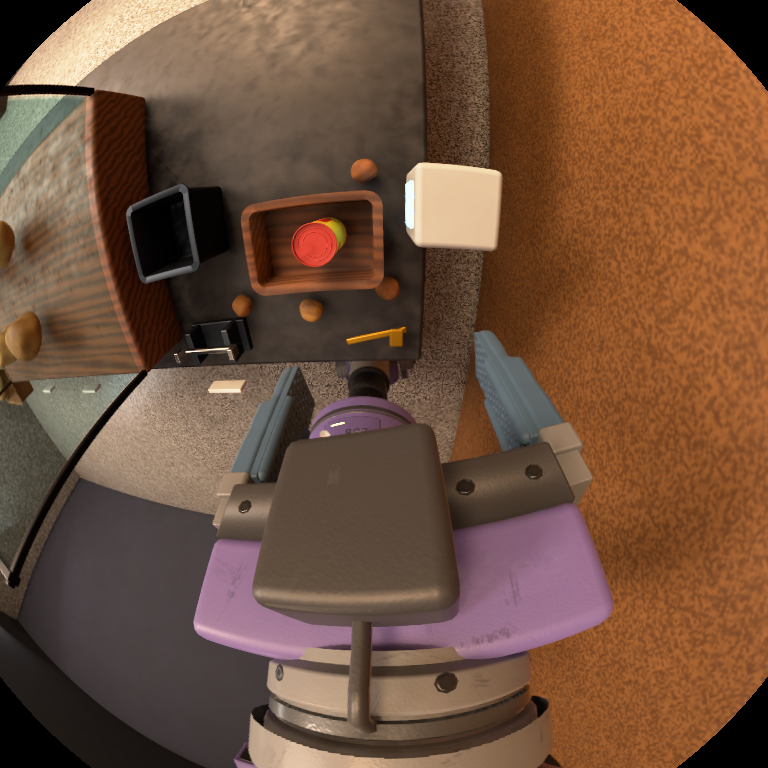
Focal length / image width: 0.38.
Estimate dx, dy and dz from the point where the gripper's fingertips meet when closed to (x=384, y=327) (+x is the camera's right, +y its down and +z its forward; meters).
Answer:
(-0.002, -0.111, 0.444)

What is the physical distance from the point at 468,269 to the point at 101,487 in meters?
6.049

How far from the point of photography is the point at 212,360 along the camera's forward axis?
0.644m

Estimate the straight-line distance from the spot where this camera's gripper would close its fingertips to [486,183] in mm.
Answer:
319

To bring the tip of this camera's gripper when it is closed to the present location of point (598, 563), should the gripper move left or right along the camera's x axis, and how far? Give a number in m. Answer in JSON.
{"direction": "right", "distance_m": 0.041}

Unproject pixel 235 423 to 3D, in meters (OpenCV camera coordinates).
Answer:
(-1.169, 0.311, 2.074)

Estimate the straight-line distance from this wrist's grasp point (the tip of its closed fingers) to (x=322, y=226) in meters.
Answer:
0.313

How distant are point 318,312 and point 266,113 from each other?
0.418 meters

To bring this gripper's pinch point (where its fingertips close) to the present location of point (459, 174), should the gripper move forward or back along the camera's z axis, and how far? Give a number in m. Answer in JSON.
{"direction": "forward", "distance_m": 0.138}

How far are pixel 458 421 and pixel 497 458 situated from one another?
2059 millimetres

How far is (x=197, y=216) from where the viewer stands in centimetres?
35.8

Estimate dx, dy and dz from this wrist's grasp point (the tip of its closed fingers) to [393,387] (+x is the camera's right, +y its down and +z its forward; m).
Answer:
(0.058, 0.030, 1.710)

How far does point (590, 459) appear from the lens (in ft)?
1.959

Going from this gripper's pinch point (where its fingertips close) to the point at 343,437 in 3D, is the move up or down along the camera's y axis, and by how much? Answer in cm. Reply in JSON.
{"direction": "down", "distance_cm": 1.8}

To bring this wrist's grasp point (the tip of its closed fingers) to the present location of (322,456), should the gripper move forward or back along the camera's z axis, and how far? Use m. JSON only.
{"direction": "back", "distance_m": 0.104}

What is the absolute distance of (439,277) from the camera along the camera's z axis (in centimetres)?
144.4

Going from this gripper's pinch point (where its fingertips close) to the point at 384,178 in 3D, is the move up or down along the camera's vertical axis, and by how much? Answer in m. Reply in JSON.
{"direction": "up", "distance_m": 0.354}

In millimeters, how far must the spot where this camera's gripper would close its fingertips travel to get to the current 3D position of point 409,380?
1686

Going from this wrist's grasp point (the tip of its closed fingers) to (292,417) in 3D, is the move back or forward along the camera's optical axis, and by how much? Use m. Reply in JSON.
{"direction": "back", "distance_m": 0.022}

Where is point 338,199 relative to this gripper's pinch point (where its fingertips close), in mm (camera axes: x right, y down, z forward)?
(-73, -276, 224)
